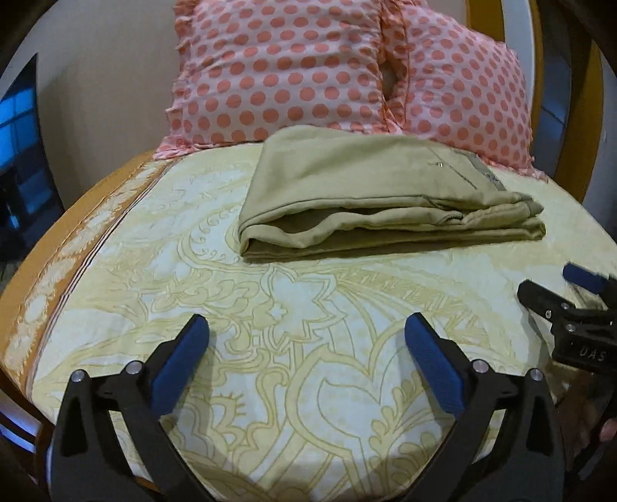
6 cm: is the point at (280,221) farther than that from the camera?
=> yes
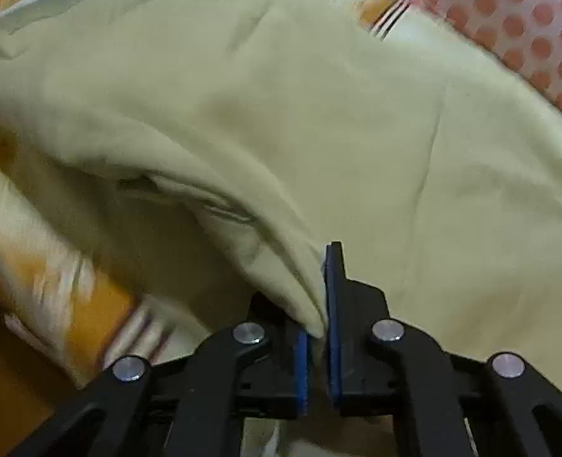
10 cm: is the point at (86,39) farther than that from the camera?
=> yes
